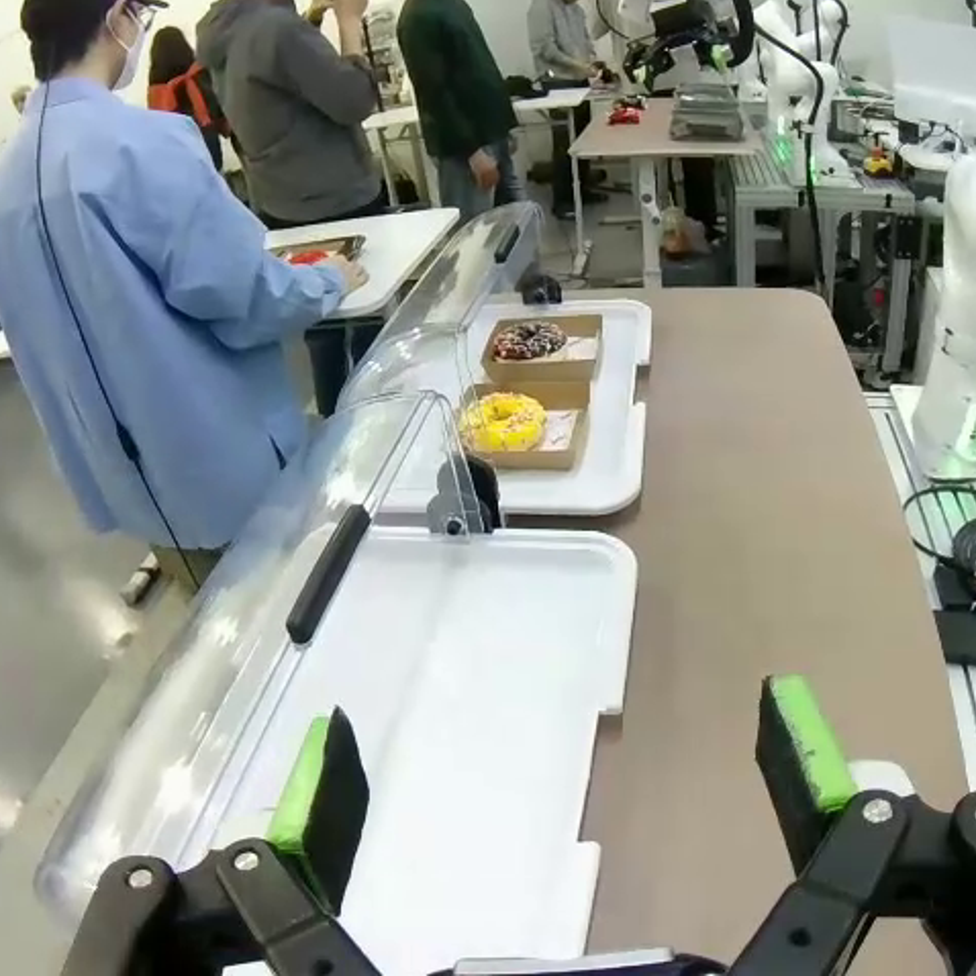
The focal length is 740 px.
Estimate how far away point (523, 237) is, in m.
0.802
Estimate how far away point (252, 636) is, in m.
0.345
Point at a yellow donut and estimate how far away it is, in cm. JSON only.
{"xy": [503, 423], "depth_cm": 75.2}
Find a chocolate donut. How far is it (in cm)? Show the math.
Position in the image: (531, 339)
Opposite edges: (493, 340), (566, 340)
Apparent size = 566 - 493 = 73 px
Real size ~ 9.2 cm
Depth = focal length * real size / apparent size = 740 * 9.2 / 73 = 93.3 cm
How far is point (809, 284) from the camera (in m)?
2.645
